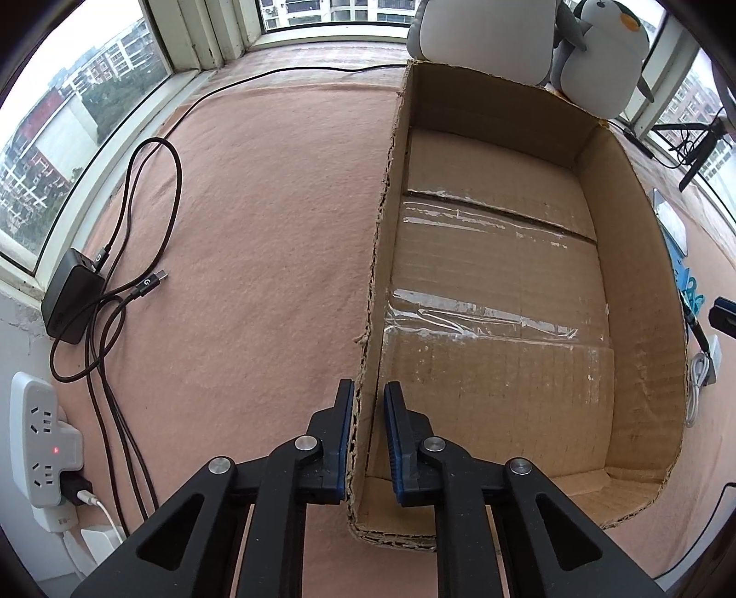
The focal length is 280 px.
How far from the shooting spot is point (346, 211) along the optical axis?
0.170 metres

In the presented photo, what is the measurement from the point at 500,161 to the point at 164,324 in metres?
0.267

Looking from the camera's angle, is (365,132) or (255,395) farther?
(365,132)

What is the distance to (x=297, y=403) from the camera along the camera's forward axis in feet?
0.447

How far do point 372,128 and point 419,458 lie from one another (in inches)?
9.05

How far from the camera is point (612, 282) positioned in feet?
0.476

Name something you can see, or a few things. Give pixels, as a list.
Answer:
- cardboard box (374,276)

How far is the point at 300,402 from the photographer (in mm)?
136

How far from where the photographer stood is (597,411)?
0.124 meters

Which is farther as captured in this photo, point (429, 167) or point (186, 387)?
point (429, 167)

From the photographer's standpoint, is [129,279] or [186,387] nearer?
[186,387]

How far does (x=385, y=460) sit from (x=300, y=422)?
0.046 m

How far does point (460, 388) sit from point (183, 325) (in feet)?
0.538

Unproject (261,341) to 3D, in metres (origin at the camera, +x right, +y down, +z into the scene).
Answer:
(-0.059, 0.015, 0.146)

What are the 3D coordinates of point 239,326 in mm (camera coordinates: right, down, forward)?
(-73, 7, 148)

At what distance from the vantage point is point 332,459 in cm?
7.3

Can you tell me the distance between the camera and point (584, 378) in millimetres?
131

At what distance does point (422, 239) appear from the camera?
0.521 feet
